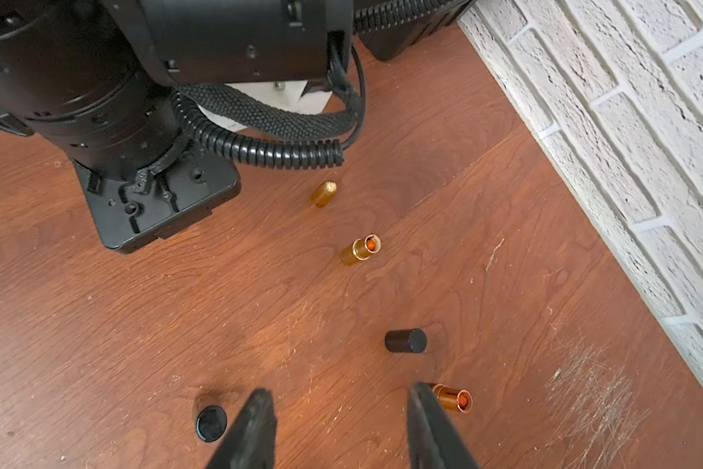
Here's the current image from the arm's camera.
Along the gripper's pointing direction, would the short black cylinder at 404,340 lie beyond a 8.4 centimeters advance?
yes
